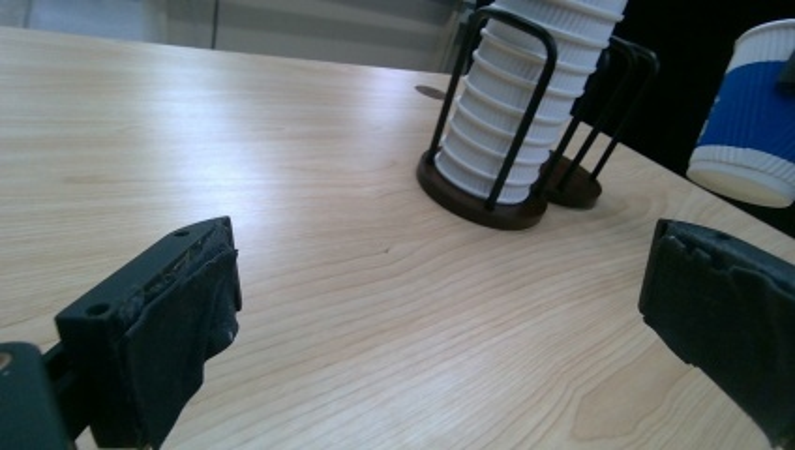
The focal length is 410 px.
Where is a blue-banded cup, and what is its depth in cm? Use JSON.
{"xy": [756, 113], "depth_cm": 23.4}
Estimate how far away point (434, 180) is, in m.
0.300
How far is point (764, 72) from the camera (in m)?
0.235
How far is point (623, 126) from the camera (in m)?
0.367
